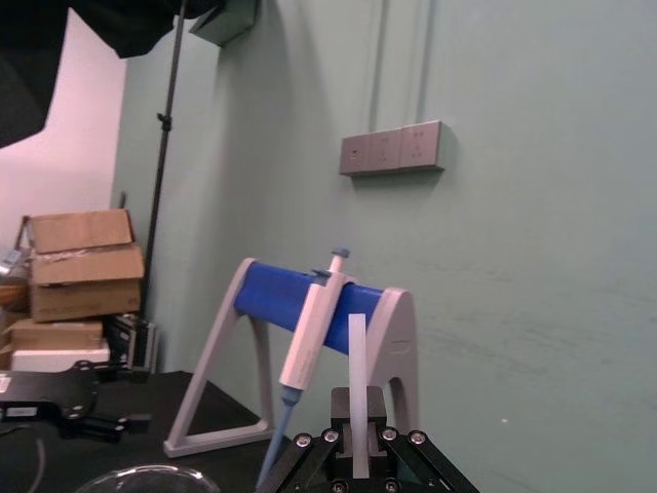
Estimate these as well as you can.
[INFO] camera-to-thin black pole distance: 115.8 centimetres.
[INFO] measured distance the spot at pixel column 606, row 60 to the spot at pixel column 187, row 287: 145.6 centimetres.
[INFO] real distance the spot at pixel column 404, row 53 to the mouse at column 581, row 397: No mouse visible.
